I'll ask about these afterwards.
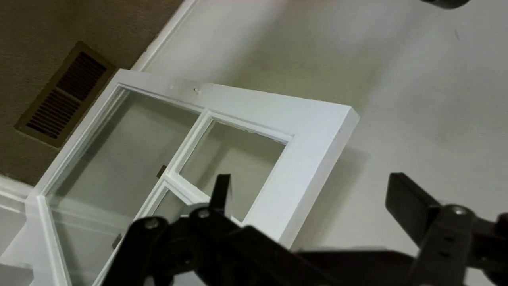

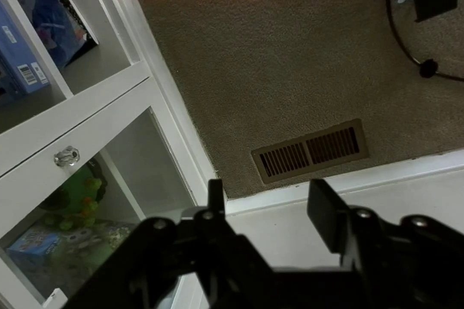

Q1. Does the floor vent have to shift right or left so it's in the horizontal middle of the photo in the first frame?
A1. right

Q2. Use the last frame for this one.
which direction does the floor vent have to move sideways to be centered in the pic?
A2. left

